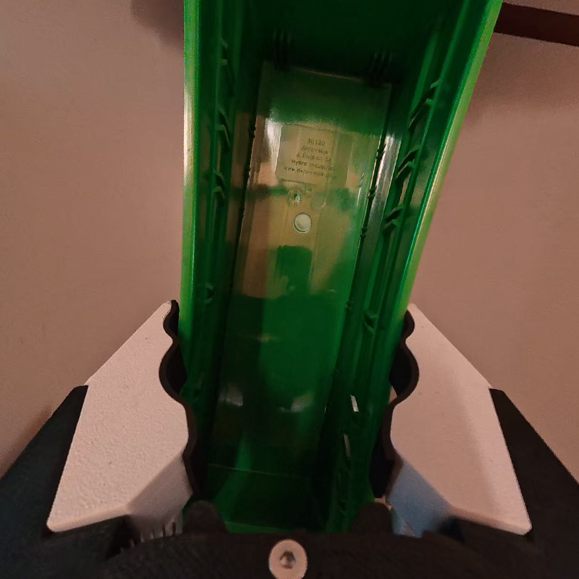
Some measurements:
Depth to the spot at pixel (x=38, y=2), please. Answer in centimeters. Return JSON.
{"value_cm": 29.3}
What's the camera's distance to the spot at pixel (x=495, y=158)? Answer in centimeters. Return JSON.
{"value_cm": 28.0}
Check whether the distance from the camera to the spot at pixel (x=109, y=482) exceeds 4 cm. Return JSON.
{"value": true}
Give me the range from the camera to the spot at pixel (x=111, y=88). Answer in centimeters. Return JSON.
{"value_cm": 29.0}
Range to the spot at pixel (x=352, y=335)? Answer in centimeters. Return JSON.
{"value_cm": 17.6}
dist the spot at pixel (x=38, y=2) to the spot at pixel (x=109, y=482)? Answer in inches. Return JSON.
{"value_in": 15.2}
